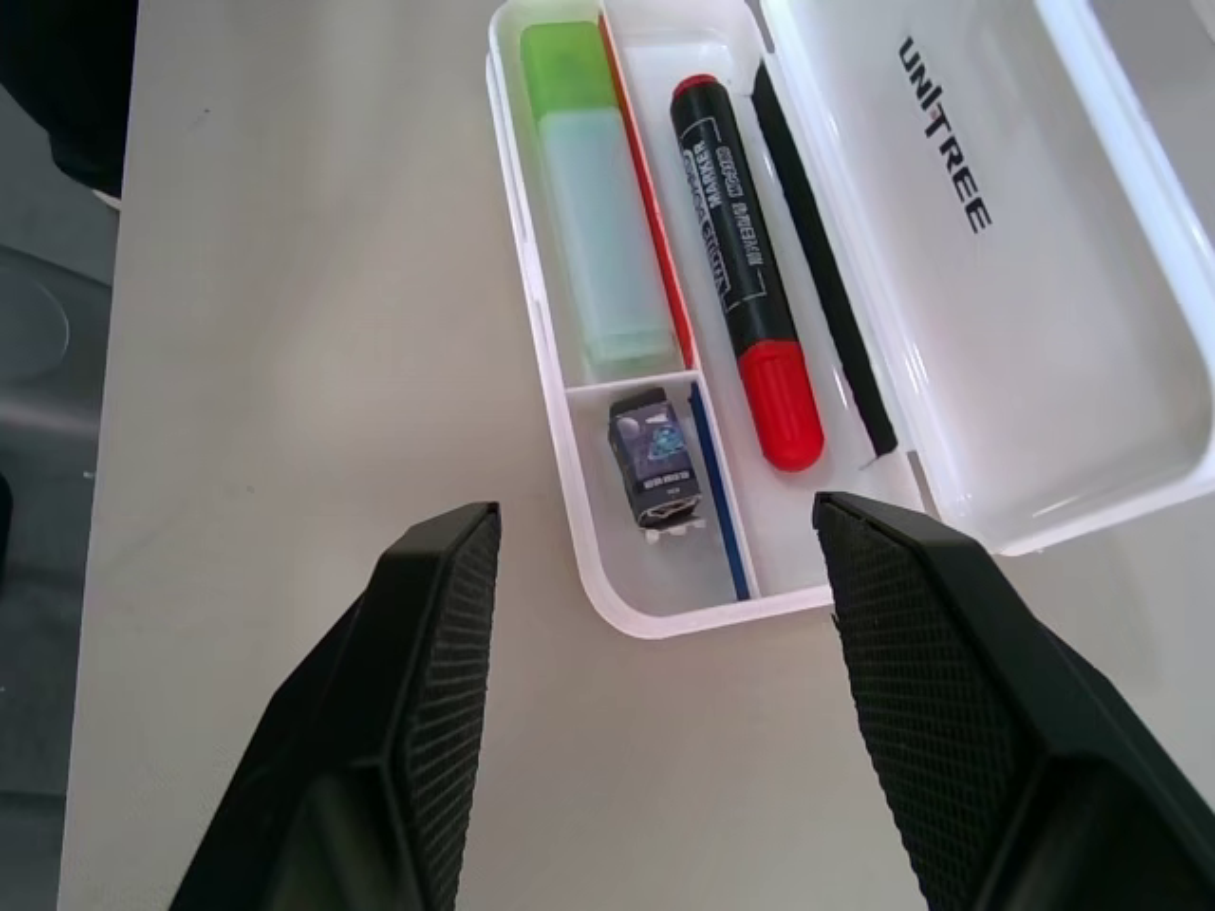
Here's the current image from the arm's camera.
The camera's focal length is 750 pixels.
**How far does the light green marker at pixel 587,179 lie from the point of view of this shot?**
Depth: 23 cm.

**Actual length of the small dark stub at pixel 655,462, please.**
It's 4 cm long.

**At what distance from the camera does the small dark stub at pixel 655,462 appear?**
Looks like 19 cm.

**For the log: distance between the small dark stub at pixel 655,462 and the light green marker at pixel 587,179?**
About 9 cm.

